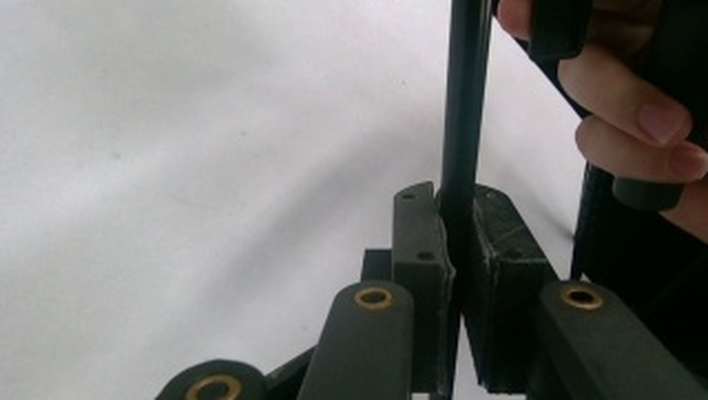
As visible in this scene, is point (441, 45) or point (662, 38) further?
point (441, 45)

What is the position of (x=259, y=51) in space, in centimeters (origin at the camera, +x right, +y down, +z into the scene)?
(-4.1, -6.5, 21.9)

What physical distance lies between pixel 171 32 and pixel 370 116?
97 millimetres

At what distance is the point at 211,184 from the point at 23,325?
68mm

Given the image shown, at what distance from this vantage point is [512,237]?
0.084 metres

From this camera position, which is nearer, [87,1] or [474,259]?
[474,259]

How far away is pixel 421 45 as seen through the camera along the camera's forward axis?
0.317 m

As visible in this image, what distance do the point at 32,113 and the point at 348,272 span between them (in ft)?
0.366

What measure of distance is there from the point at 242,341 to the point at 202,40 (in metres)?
0.123

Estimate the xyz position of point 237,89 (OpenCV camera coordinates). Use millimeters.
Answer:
(-46, -44, 200)

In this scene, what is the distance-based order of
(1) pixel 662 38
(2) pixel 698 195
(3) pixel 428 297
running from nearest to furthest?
(3) pixel 428 297 → (1) pixel 662 38 → (2) pixel 698 195

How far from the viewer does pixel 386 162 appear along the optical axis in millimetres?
233

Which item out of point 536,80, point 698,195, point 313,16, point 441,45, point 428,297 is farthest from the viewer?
point 536,80

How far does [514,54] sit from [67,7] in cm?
34.7

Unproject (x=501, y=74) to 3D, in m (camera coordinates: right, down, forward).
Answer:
(0.117, -0.100, 0.375)

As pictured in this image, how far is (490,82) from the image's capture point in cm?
35.2

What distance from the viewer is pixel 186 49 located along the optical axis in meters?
0.194

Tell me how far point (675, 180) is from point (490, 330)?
0.373 feet

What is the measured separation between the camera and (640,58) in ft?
0.513

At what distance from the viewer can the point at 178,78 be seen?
7.24 inches

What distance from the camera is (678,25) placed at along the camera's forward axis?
138mm

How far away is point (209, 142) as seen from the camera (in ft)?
0.584

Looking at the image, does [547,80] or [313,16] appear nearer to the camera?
[313,16]
